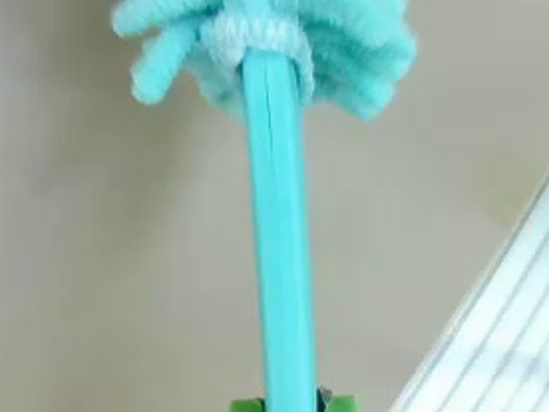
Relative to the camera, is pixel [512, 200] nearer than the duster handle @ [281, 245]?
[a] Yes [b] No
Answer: [b] No
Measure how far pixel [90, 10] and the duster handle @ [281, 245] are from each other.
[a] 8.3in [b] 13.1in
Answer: [a] 8.3in
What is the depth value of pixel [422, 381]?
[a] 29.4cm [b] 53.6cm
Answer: [b] 53.6cm
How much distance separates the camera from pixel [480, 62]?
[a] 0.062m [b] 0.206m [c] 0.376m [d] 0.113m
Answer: [c] 0.376m
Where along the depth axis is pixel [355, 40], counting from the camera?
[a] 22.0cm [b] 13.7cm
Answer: [b] 13.7cm
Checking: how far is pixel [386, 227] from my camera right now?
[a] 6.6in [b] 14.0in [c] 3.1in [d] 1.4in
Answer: [b] 14.0in
